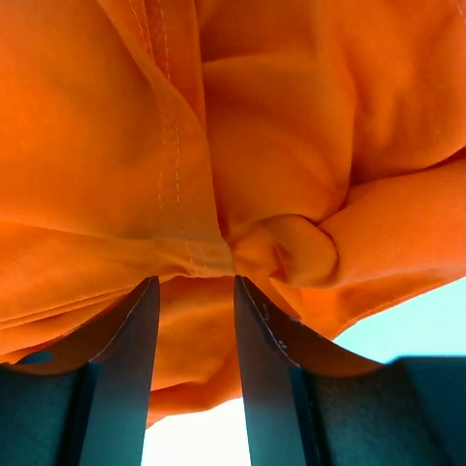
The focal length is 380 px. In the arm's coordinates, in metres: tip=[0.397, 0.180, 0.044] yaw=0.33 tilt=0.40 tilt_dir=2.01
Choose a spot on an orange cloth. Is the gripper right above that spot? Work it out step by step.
Orange cloth: pixel (83, 148)
Spot straight below the gripper: (196, 274)
Error right in the image ≈ -0.037 m
Error up in the image ≈ 0.052 m
Image right, in the arm's axes = (cos(yaw), sin(yaw)) = (cos(0.33), sin(0.33)) = (0.946, 0.324)
Image up, in the arm's axes = (-sin(yaw), cos(yaw)) = (-0.324, 0.946)
Move = error right × image right + error up × image up = -0.037 × (0.946, 0.324) + 0.052 × (-0.324, 0.946) = (-0.052, 0.037) m
Goal = tip + move = (0.397, 0.180) + (-0.052, 0.037) = (0.345, 0.217) m
Distance to move = √((-0.052)² + 0.037²) = 0.064 m
Lined up (within 0.02 m)? 0.064 ≥ 0.02, so no
